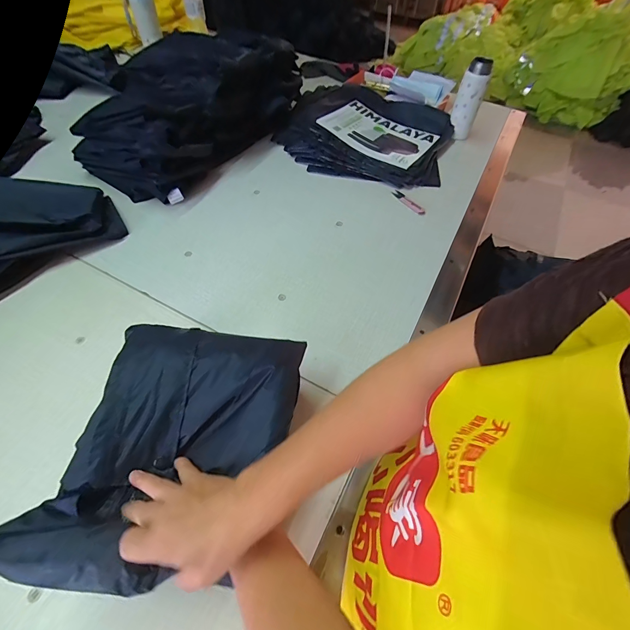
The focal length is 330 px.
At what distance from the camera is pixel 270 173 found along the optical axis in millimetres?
813

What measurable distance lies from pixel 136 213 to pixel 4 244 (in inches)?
9.11

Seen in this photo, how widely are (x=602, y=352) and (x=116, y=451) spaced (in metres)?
0.409

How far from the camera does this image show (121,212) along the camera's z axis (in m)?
0.712

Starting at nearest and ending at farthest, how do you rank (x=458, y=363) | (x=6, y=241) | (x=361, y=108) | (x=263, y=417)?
(x=458, y=363), (x=263, y=417), (x=6, y=241), (x=361, y=108)

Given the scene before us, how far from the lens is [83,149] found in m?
0.745

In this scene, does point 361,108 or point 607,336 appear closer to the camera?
point 607,336

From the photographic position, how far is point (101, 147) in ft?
2.358

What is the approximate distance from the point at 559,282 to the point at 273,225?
0.587 metres

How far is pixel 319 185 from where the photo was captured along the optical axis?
0.809 m

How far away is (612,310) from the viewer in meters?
0.183

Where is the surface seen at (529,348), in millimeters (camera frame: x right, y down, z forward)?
(144, 23, 221)

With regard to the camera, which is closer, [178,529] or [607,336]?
[607,336]

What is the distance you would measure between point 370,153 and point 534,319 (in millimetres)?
770

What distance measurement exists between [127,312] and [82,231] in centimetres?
20.3

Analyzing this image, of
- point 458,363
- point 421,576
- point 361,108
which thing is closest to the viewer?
point 421,576

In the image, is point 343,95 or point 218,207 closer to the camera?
point 218,207

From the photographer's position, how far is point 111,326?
550mm

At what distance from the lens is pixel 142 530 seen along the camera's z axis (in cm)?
28.1

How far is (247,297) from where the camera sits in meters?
0.602

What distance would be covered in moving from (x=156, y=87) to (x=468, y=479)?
963 mm

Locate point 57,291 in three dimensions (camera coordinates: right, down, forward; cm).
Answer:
(-45.5, -4.1, 58.0)

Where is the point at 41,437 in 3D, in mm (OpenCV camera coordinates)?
(-376, 169, 453)
